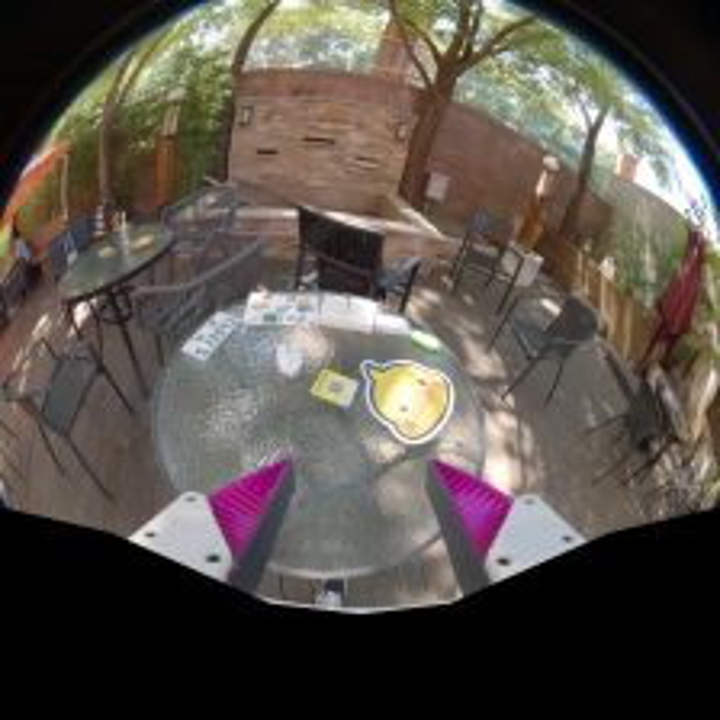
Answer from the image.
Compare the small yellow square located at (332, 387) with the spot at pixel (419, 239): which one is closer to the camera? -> the small yellow square located at (332, 387)
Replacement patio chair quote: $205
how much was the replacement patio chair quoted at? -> The replacement patio chair was quoted at $205.
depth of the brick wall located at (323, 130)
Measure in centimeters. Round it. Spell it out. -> two hundred ninety-one centimetres
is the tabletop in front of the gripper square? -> No, the tabletop in front of the gripper is round.
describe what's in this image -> An outdoor patio with a wooden deck, chairs, trees and a stone wall, seen over a round glass table holding papers, a cartoon face cutout and a few small items, with two gripper fingers in front.
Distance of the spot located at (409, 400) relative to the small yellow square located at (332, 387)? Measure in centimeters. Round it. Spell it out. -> eighteen centimetres
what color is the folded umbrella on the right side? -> dark red / maroon
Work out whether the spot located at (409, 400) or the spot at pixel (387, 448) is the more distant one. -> the spot located at (409, 400)
